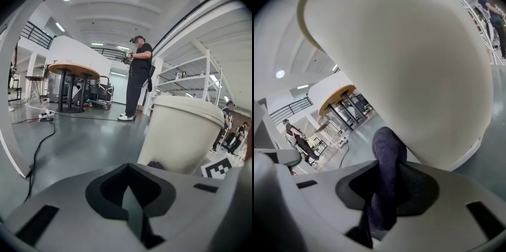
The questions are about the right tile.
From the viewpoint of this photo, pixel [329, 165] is 85.7 centimetres away.
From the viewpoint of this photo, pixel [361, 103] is 214.7 centimetres away.
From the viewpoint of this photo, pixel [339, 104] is 174.4 centimetres away.
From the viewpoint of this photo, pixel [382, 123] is 73.4 centimetres away.
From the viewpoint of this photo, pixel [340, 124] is 262.5 centimetres away.
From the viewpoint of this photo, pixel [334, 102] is 147.9 centimetres away.
